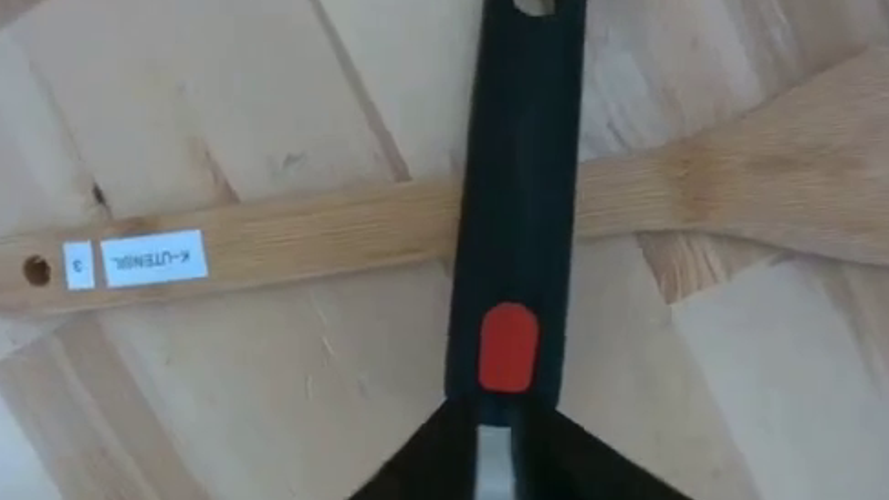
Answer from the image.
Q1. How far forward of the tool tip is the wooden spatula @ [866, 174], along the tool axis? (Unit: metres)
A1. 0.053 metres

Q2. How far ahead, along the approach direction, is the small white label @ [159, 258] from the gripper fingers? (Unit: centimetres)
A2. 5.4 centimetres

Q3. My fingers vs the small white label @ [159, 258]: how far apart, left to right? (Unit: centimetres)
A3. Left by 8.3 centimetres

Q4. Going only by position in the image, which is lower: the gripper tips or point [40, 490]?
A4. Point [40, 490]

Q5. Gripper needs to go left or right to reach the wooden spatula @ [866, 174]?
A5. Right

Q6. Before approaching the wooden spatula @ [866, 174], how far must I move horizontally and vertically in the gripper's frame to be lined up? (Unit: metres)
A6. Right by 0.095 metres, up by 0.038 metres

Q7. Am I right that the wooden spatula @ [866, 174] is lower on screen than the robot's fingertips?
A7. No

